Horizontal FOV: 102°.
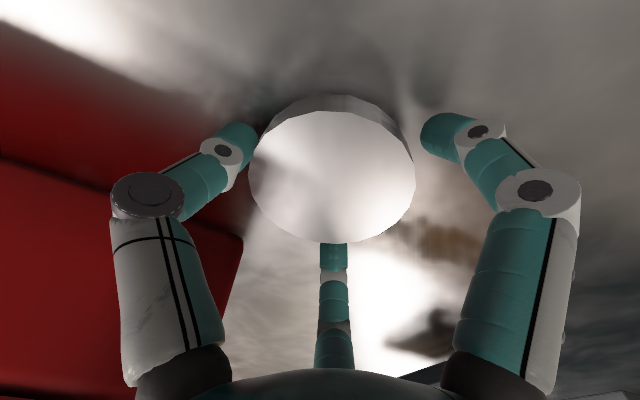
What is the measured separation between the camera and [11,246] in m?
0.10

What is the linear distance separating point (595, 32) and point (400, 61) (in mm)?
63

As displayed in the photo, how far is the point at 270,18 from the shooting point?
8.7 centimetres

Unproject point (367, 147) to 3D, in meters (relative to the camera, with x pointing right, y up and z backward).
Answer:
(0.017, 0.019, -0.095)

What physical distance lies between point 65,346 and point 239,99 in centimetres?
11.2

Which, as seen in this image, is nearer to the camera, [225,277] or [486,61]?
[486,61]

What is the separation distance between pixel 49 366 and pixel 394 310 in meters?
0.21

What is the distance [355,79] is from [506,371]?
0.310ft

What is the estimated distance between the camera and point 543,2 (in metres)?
0.08

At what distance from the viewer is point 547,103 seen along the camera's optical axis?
10.2 centimetres

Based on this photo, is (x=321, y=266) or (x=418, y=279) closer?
(x=321, y=266)

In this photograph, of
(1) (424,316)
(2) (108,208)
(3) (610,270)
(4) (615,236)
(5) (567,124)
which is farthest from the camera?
(1) (424,316)

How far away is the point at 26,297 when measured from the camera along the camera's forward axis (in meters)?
0.10

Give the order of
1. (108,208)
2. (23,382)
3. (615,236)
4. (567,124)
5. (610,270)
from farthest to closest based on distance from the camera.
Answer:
(610,270) > (615,236) > (108,208) > (567,124) > (23,382)

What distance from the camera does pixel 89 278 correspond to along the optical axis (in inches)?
4.34

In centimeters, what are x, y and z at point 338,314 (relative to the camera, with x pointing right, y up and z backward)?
(0.9, -5.3, -12.1)

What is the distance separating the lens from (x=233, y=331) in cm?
27.6

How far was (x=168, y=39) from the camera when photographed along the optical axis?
0.09 metres

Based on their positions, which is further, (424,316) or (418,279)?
(424,316)

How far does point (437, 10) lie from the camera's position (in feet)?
0.27

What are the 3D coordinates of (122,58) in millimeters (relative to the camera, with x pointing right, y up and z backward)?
(-74, 53, -97)

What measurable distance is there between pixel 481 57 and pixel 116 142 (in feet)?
0.52

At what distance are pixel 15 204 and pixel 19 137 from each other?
0.107ft
